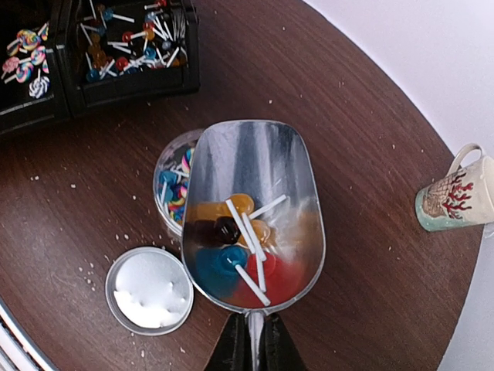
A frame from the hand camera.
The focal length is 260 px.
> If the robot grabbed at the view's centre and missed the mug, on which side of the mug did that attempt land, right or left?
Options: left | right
left
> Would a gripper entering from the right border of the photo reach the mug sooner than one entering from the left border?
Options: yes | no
yes
